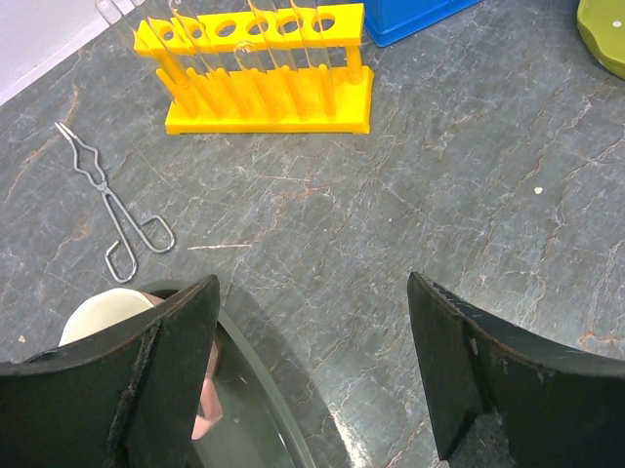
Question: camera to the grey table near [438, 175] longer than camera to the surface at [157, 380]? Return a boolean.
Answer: True

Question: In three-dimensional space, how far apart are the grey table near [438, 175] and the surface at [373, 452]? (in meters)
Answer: 0.251 meters.

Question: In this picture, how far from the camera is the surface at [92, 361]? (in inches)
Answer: 2.7 inches.

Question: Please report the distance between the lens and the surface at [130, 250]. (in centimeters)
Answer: 40.5 centimeters.

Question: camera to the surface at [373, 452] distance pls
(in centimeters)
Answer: 30.3 centimeters.

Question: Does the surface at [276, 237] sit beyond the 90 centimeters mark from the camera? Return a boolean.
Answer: False

